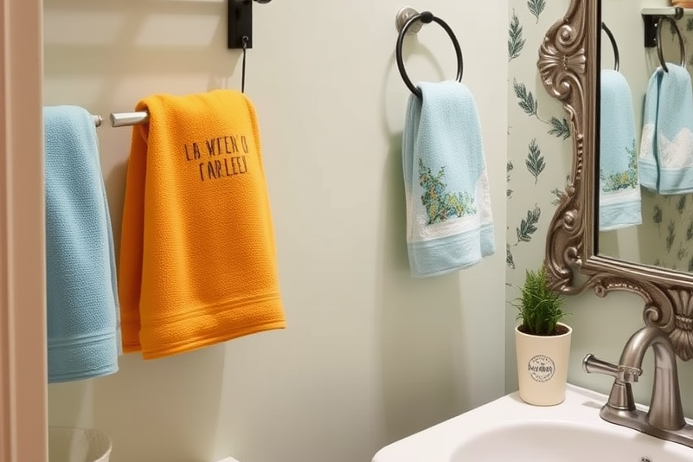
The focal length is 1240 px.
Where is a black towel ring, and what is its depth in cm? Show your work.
Location: (401, 37)
Edge pixels: (416, 96), (430, 14)
Span in the image = sqrt((430 - 416)**2 + (96 - 14)**2) = 83 px
True span ~ 12.9 cm
Depth = focal length * true span / span in the image = 1240 * 12.9 / 83 = 192.7 cm
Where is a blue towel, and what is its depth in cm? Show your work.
Location: (76, 252)
Edge pixels: (68, 107), (84, 378)
Span in the image = sqrt((84 - 68)**2 + (378 - 107)**2) = 271 px
True span ~ 31.4 cm
Depth = focal length * true span / span in the image = 1240 * 31.4 / 271 = 143.7 cm
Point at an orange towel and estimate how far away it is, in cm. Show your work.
Location: (195, 226)
Edge pixels: (193, 347), (201, 94)
Span in the image = sqrt((201 - 193)**2 + (347 - 94)**2) = 253 px
True span ~ 32.0 cm
Depth = focal length * true span / span in the image = 1240 * 32.0 / 253 = 156.8 cm
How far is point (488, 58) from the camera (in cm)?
207.6
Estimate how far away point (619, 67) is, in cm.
191.1
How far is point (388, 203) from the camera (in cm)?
191.1
